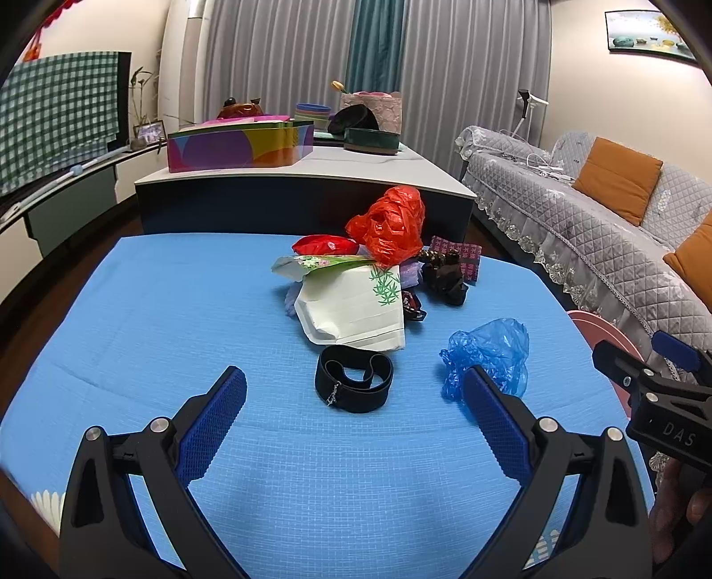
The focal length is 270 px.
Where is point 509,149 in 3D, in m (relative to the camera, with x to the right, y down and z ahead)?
(0.995, -0.913, 1.406)

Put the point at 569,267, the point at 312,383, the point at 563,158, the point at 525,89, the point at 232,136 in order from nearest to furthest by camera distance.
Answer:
the point at 312,383 < the point at 232,136 < the point at 569,267 < the point at 563,158 < the point at 525,89

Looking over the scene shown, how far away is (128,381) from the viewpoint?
0.169 meters

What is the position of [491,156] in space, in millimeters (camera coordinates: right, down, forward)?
(798, -797, 1343)

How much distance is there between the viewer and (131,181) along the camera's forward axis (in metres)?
1.024

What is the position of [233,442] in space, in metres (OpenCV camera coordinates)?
(-0.085, 0.105, 0.155)

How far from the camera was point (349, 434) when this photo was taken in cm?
17.4

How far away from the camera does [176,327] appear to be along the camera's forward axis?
23.1 cm

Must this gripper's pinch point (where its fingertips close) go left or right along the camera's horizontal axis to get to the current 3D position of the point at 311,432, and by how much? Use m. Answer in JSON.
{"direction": "left", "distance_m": 0.031}

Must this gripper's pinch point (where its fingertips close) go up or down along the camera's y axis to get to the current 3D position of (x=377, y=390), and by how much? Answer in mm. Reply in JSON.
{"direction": "down", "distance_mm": 34}

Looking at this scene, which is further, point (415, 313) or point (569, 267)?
point (569, 267)

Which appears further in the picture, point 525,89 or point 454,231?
point 525,89

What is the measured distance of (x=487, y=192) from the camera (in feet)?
4.083

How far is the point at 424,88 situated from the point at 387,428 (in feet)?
7.426

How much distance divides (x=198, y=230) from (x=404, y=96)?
200.4cm

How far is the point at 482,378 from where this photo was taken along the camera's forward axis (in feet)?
0.298

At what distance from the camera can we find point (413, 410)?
19.5 cm

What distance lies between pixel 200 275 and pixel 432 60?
7.401 feet

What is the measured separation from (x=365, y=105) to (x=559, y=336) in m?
0.841

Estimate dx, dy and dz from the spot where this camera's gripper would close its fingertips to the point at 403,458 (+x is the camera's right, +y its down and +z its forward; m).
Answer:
(0.033, 0.081, 0.031)

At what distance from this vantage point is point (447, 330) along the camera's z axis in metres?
0.273

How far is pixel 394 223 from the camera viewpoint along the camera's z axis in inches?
9.56

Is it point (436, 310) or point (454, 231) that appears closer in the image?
point (436, 310)

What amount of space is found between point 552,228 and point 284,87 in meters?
2.030

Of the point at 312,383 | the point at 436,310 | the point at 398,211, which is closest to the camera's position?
the point at 312,383

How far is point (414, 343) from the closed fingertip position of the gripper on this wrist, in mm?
136

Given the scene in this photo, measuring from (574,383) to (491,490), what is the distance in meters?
0.165
